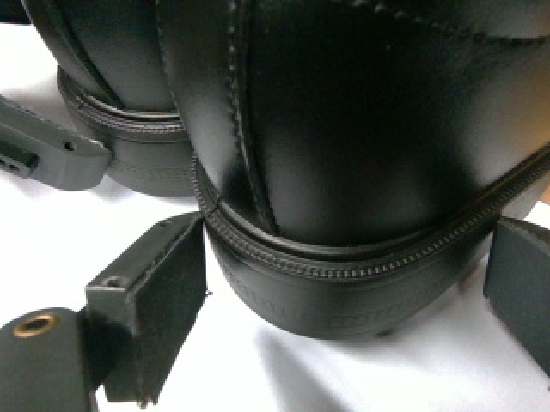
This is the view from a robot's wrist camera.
Which is the far one, the surface at <243, 98> or the surface at <193, 237>? Answer: The surface at <193, 237>.
What depth does the camera see the surface at <310, 294> at? [inches] Answer: 3 inches.
How distant is the surface at <310, 294> from the surface at <416, 299>? [inches] Answer: 1 inch.
Please compare the surface at <416, 299> and the surface at <64, 241> and say which is nearer to the camera. Answer: The surface at <416, 299>.
Which one is more in the foreground, the surface at <423, 248> or the surface at <121, 201>? Answer: The surface at <423, 248>.
